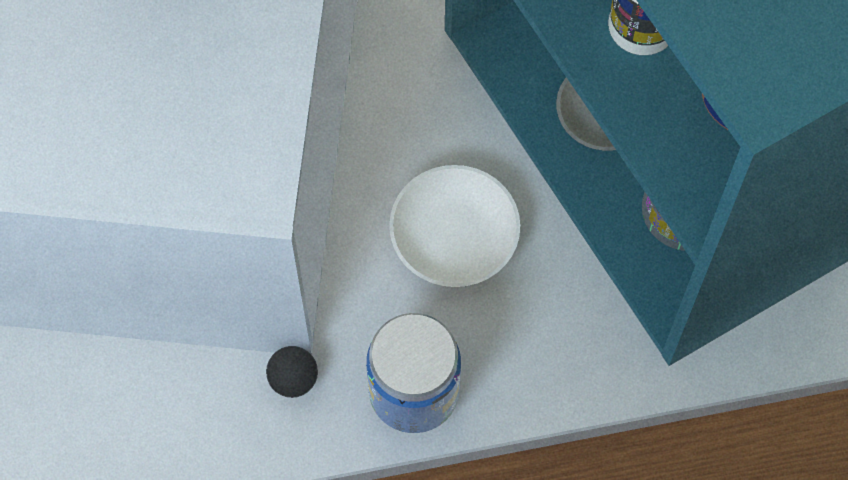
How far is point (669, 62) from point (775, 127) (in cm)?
24.9

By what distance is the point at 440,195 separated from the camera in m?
1.562

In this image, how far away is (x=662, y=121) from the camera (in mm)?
1359

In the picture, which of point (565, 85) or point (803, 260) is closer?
point (803, 260)

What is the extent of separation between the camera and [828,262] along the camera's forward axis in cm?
151.1

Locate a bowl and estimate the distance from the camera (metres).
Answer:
[454,226], 1.555 metres

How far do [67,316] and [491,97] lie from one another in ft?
1.269

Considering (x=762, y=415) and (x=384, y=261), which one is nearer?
(x=384, y=261)

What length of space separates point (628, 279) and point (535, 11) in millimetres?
254

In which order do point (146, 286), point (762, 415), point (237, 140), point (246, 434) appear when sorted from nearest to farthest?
point (237, 140) → point (146, 286) → point (246, 434) → point (762, 415)

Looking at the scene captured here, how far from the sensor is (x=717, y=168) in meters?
1.347

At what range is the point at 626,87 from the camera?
136.9cm

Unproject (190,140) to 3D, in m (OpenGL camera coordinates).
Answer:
(-0.157, 0.067, -1.308)

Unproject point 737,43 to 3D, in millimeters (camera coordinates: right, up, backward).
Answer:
(186, 117, -1156)

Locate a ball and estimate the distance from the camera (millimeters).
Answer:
(292, 371), 1476 millimeters

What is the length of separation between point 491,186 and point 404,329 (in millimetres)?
178

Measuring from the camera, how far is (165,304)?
1.437m

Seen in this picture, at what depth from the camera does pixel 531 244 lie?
61.19 inches

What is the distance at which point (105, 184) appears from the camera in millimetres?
1296
